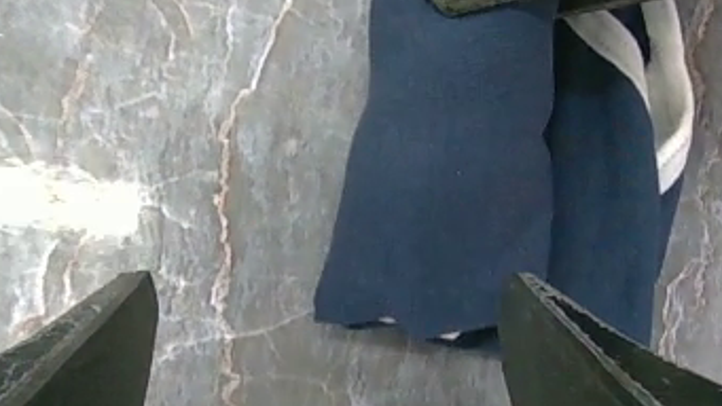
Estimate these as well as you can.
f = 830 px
(1) Does the direction the gripper faces take it within 24 millimeters of the fabric at (521, 142)?
Solution: No.
(2) How much approach distance remains between the fingertips and the fabric at (521, 142)? Measure in millimetres.
Solution: 34
